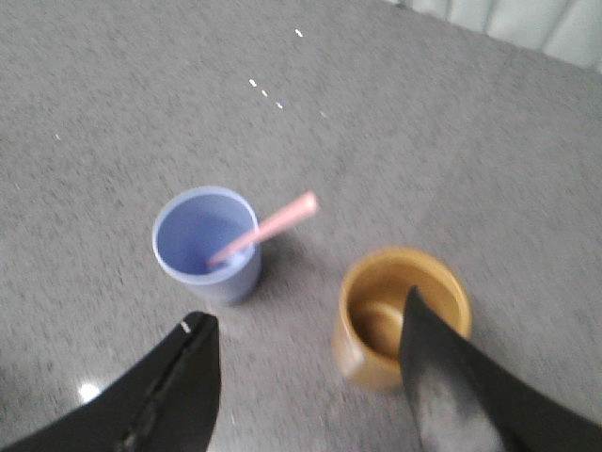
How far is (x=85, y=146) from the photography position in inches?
20.17

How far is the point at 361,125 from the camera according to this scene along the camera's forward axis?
0.516 metres

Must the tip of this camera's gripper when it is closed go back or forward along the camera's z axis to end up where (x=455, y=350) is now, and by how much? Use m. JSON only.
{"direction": "back", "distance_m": 0.028}

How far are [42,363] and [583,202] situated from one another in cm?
53.2

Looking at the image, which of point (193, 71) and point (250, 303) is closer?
point (250, 303)

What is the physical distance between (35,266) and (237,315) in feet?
0.673

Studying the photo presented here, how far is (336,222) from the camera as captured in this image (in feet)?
1.519

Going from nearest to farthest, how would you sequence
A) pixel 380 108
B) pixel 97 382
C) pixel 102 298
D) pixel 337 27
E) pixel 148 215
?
pixel 97 382, pixel 102 298, pixel 148 215, pixel 380 108, pixel 337 27

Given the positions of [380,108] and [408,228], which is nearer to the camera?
[408,228]

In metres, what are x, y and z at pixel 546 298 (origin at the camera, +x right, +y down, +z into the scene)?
(0.226, 0.075, 0.425)

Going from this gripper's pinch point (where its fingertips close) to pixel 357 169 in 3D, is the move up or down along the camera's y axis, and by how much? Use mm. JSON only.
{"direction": "up", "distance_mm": 80}

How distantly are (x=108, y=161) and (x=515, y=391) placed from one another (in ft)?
1.632

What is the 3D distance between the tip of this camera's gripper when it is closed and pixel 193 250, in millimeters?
302

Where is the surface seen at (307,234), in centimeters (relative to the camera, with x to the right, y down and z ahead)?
(0.9, 1.9, 45.8)

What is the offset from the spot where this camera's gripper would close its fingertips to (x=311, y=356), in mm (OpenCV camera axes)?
(9, 91, 290)

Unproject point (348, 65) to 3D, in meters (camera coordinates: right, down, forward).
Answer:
(0.060, -0.178, 0.554)

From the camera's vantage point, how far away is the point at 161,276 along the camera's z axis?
44.3 centimetres

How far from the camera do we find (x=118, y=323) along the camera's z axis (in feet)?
1.392

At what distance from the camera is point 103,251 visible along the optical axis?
1.497ft

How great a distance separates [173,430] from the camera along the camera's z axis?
0.083m

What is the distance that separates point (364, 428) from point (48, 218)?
0.364 m

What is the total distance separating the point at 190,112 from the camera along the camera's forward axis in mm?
529

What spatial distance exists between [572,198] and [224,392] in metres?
0.385

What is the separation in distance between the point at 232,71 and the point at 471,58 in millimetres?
285

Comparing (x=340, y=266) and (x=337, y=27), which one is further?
(x=337, y=27)

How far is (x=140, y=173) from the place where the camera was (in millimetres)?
495

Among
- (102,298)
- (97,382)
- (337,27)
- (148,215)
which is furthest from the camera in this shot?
(337,27)
